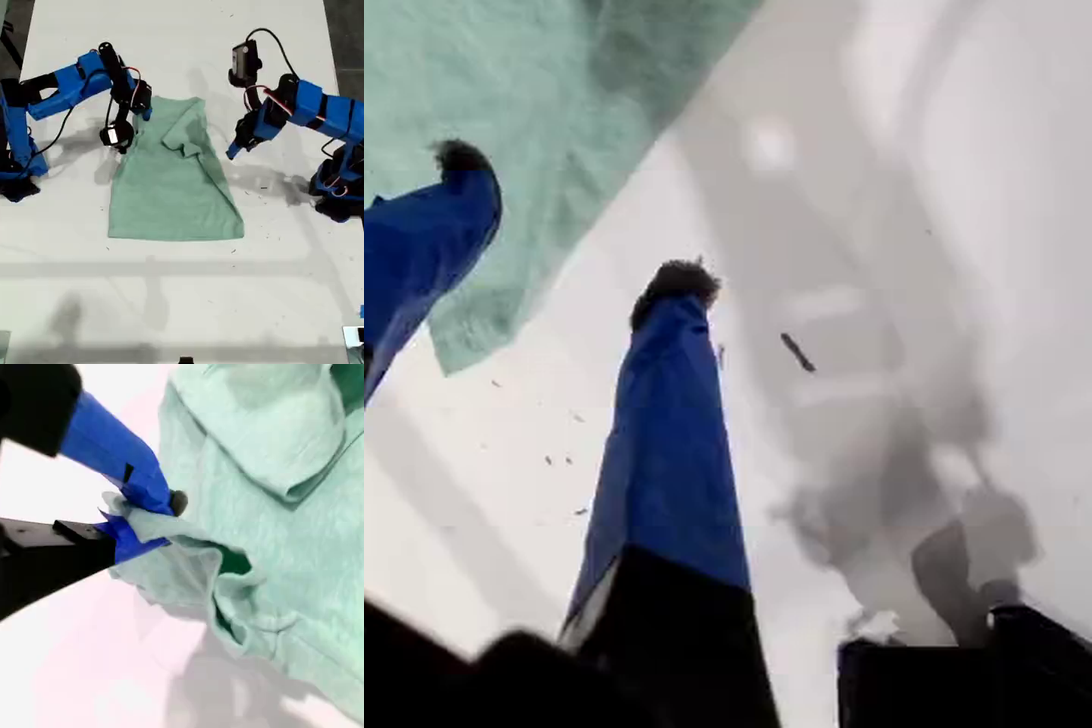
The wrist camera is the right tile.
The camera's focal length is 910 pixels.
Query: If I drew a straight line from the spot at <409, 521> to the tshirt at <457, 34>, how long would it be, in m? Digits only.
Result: 0.214
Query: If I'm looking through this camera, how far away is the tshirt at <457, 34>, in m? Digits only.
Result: 0.260
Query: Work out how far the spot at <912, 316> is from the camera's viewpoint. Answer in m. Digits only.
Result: 0.270
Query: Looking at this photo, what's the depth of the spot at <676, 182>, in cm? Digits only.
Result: 26.9
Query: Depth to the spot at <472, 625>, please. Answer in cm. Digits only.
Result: 40.6
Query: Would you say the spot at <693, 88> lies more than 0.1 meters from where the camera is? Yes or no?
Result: yes
